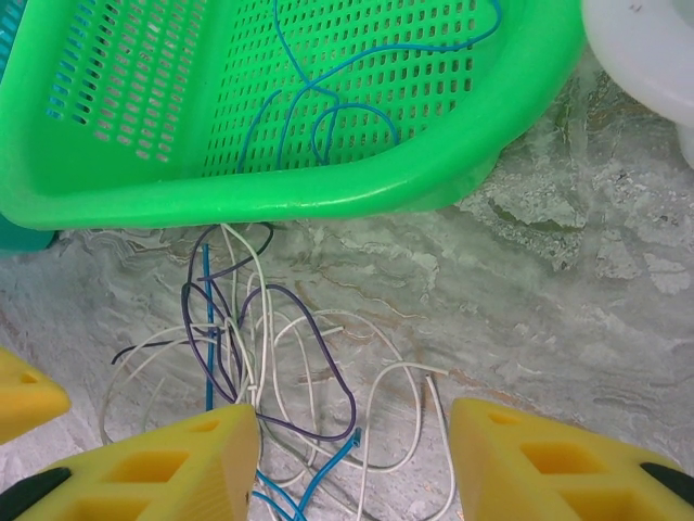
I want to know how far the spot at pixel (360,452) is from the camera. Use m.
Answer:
around 0.185 meters
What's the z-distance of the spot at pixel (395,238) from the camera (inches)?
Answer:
around 8.1 inches
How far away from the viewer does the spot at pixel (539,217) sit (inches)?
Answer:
around 7.0 inches
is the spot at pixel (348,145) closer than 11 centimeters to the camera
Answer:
no
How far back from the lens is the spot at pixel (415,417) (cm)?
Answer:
around 17.9 centimeters
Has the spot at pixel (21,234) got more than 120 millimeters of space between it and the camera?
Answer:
yes
